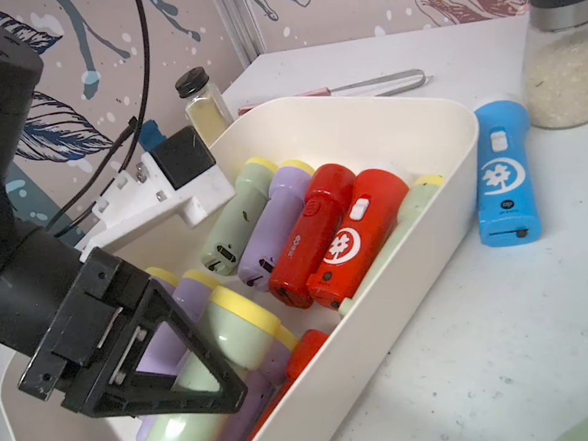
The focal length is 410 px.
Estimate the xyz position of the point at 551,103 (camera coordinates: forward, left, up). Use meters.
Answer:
(0.357, -0.200, 0.082)

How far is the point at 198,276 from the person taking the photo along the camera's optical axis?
0.343 m

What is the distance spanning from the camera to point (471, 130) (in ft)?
0.977

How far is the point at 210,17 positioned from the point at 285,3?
0.141 metres

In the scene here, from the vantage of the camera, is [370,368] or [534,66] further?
[534,66]

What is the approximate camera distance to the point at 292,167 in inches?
15.80

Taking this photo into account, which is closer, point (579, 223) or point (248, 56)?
point (579, 223)

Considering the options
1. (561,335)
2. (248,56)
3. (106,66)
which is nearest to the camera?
(561,335)

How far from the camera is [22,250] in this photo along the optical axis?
0.185 metres

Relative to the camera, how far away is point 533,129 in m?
0.382

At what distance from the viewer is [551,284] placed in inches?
10.90

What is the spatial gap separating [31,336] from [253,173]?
0.924 ft

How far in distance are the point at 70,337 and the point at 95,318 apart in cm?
1.2

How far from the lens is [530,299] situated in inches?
10.78

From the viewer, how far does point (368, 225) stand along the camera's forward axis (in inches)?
12.69

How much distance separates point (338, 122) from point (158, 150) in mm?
219

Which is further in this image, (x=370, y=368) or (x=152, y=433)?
(x=370, y=368)

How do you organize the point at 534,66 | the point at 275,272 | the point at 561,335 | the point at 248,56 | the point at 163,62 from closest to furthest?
1. the point at 561,335
2. the point at 275,272
3. the point at 534,66
4. the point at 163,62
5. the point at 248,56

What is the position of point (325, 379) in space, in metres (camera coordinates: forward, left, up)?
(0.219, -0.016, -0.081)

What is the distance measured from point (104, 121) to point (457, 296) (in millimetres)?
595

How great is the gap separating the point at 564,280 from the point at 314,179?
196 mm

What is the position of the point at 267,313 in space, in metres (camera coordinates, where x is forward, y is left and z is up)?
(0.245, 0.017, -0.053)

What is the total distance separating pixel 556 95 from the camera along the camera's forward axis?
0.352 metres
